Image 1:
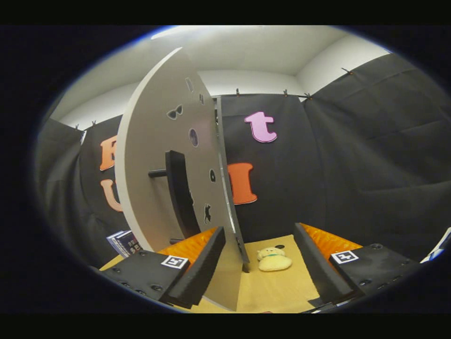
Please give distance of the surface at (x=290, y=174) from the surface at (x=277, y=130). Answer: 13.8 inches
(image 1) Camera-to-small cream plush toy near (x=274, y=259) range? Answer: 24.6 inches
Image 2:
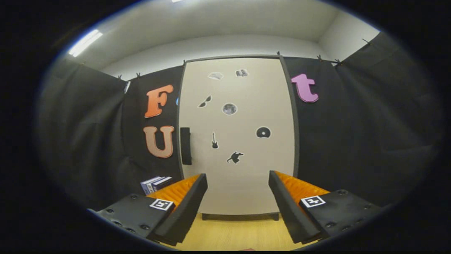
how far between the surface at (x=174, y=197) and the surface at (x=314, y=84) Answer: 44.4 inches
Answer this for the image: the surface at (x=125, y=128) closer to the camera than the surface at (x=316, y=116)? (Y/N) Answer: N
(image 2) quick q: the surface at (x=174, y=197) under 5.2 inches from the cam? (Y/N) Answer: Y
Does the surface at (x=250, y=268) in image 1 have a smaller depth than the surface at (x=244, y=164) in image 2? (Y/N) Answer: N
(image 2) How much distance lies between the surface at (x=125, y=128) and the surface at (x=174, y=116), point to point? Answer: 23.5 inches
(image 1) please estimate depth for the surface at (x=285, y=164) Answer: 36.0 inches
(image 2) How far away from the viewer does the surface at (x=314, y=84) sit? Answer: 32.7 inches
